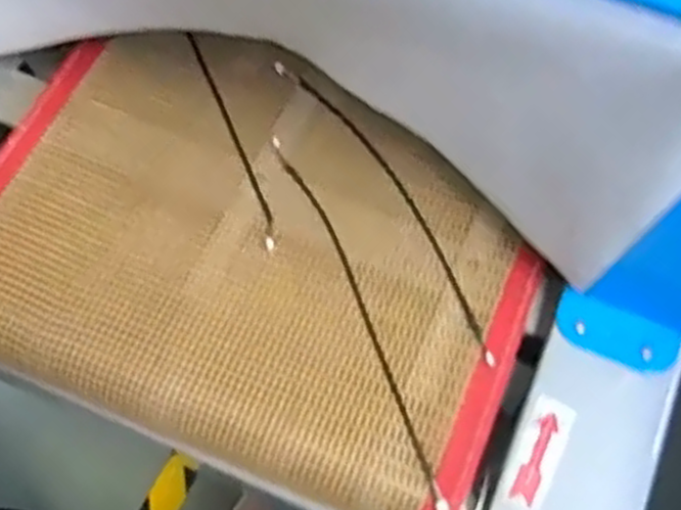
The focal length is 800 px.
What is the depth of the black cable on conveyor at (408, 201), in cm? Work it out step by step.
Endpoints: (280, 62), (496, 362)
Real size ≈ 26.3 cm
Apparent size = sqrt((496 - 280)^2 + (362 - 62)^2) = 370 px
Distance from the camera = focal length * real size / apparent size = 800 * 26.3 / 370 = 56.9 cm
